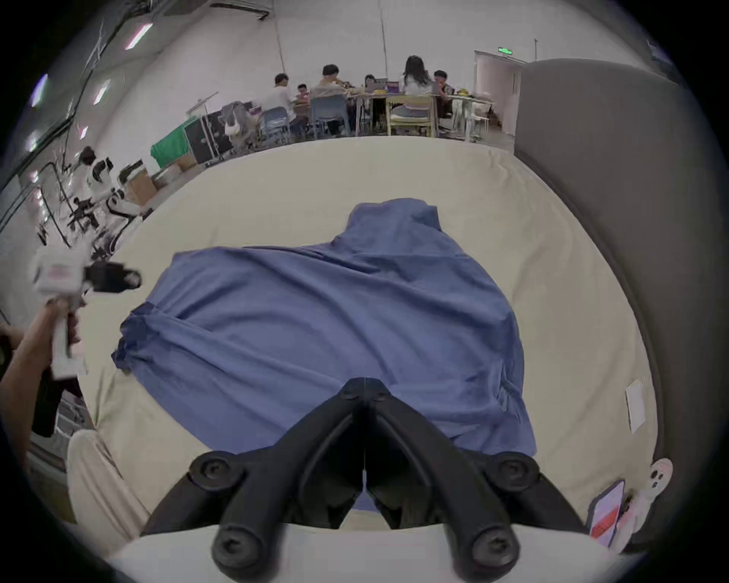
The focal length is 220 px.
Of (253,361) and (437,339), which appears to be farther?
(437,339)

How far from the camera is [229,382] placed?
204 mm

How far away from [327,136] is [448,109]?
2.12m

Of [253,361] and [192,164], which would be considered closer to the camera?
[253,361]

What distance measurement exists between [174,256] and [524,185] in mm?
1020

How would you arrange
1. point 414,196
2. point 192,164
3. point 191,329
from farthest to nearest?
point 192,164, point 414,196, point 191,329

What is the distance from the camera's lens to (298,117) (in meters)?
2.53

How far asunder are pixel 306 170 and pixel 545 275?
0.71 metres

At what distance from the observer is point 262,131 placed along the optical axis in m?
2.97

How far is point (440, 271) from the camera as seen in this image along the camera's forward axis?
0.941 ft

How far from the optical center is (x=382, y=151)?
704 millimetres

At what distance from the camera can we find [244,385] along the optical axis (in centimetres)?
19.1

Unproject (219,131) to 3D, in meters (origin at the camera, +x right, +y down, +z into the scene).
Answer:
(-3.336, -3.701, 3.322)

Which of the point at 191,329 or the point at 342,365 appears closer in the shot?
the point at 342,365

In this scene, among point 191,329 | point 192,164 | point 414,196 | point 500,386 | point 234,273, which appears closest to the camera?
point 500,386

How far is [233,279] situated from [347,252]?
191 mm

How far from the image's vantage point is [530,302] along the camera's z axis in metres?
0.25

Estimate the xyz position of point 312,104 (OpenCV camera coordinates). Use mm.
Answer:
(-666, -2432, 2048)

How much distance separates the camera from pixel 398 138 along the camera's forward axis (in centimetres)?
86.5

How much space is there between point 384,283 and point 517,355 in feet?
0.62

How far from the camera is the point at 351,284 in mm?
283

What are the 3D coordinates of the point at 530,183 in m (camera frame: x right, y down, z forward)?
(0.540, -0.355, 0.507)

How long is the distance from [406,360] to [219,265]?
1.172ft
